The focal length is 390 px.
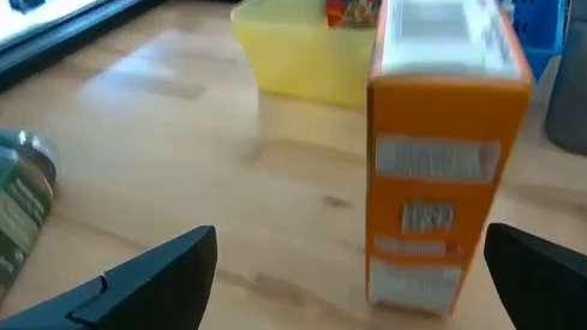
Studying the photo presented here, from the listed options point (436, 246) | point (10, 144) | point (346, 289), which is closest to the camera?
point (436, 246)

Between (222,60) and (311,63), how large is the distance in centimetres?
13.8

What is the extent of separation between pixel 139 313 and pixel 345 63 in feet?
0.807

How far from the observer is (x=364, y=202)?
23.9 centimetres

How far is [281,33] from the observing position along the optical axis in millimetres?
295

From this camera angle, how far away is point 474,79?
0.093 metres

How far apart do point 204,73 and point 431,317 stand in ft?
0.999

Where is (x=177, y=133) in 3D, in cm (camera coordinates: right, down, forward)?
(-9.2, -2.5, 32.1)

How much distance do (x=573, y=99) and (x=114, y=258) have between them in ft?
0.958

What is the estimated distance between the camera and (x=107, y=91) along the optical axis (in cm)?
39.0

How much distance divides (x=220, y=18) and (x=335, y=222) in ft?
1.162

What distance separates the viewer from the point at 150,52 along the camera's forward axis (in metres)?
0.444

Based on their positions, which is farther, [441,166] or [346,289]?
[346,289]

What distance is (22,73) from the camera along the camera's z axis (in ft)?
1.402

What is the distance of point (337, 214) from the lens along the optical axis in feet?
0.769

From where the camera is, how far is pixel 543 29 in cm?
31.3

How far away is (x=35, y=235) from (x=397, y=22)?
24.7cm

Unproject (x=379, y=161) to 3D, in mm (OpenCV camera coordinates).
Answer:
(26, -1, 116)

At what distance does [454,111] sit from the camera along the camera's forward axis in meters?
0.098

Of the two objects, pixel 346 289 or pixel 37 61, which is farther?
pixel 37 61

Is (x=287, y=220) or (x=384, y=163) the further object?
(x=287, y=220)

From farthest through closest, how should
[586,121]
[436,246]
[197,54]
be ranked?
[197,54] > [586,121] > [436,246]

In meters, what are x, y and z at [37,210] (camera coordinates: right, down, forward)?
(-0.160, 0.029, 0.258)
